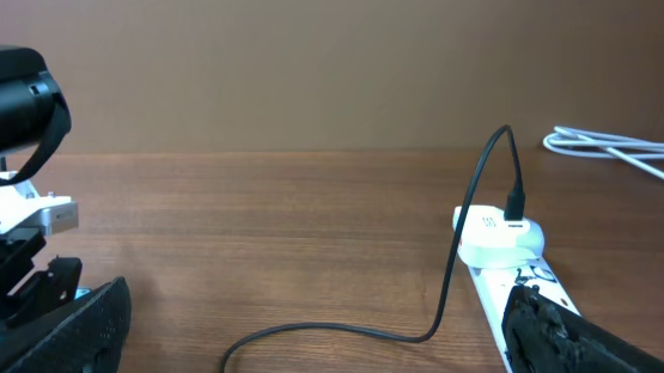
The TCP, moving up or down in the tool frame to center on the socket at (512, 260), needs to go 0.141m down.
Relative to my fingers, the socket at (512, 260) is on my right.
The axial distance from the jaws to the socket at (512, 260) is 0.192m.
